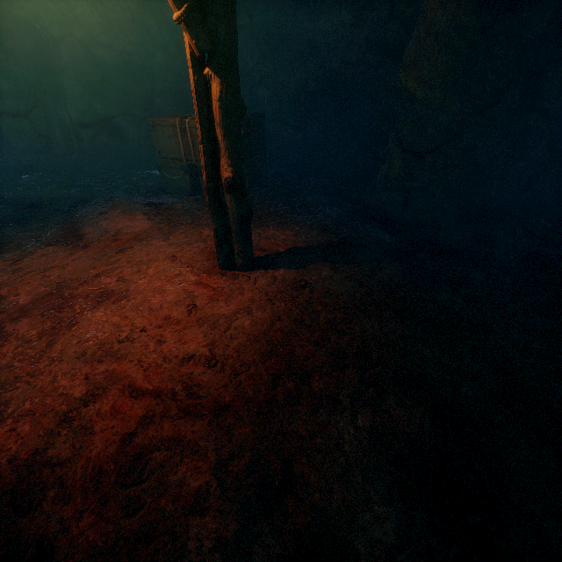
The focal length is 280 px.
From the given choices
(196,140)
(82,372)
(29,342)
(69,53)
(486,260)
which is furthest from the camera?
(69,53)

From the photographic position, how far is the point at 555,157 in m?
6.20

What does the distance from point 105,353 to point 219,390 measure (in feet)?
4.35

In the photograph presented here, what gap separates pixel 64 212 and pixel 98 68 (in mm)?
5700

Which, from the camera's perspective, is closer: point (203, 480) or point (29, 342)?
point (203, 480)

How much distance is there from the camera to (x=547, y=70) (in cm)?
555

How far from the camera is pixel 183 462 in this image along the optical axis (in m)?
2.10

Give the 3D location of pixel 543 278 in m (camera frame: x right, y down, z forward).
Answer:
(3.74, -0.03, 4.01)

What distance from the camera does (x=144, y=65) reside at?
364 inches

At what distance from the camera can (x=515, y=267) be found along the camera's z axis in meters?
4.27

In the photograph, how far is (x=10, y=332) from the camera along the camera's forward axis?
3154 mm

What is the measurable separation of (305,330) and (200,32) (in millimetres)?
3116

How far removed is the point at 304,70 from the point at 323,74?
632mm

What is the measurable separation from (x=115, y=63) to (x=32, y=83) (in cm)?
245

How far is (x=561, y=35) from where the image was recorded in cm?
531

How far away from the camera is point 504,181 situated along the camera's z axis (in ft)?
20.6

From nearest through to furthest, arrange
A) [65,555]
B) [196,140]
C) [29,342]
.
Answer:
[65,555], [29,342], [196,140]

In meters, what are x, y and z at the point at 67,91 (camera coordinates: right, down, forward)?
(-6.47, -5.72, 8.50)

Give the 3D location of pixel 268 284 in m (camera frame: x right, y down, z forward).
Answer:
(-0.18, 0.04, 3.93)

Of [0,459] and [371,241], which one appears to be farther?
[371,241]

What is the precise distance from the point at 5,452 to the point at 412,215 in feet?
21.0

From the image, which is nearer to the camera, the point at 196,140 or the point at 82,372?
the point at 82,372

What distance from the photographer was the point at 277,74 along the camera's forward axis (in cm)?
810
